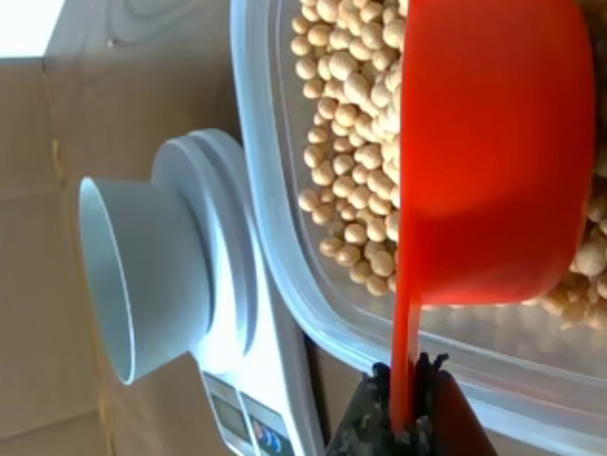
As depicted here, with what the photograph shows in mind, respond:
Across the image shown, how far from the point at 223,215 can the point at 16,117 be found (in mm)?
879

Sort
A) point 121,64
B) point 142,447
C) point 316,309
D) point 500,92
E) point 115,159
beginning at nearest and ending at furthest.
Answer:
point 500,92 < point 316,309 < point 121,64 < point 115,159 < point 142,447

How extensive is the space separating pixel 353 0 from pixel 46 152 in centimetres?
104.5

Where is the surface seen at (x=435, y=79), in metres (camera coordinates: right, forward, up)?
(0.020, 0.090, 0.022)

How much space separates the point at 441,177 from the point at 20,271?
1105 millimetres

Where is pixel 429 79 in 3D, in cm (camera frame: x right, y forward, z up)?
(1.9, 9.0, 2.2)

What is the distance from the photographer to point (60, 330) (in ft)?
3.65

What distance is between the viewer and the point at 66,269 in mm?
1114

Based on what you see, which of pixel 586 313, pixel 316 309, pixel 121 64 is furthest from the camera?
pixel 121 64

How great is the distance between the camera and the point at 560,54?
3.55 inches

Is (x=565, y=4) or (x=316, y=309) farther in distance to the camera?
(x=316, y=309)

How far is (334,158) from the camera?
0.17m

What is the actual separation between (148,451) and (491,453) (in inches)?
33.35

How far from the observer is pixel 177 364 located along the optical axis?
62.6cm

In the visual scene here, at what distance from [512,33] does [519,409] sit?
0.06 m

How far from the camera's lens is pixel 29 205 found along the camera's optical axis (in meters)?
1.09

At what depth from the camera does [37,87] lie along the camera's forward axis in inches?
42.99

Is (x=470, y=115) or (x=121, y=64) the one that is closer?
(x=470, y=115)

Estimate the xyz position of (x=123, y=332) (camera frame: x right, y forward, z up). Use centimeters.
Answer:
(-11.1, 41.3, -6.5)

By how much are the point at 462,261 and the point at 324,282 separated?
0.251 ft

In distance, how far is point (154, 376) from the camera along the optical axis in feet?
2.38

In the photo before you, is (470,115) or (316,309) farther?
(316,309)

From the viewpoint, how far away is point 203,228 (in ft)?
1.14
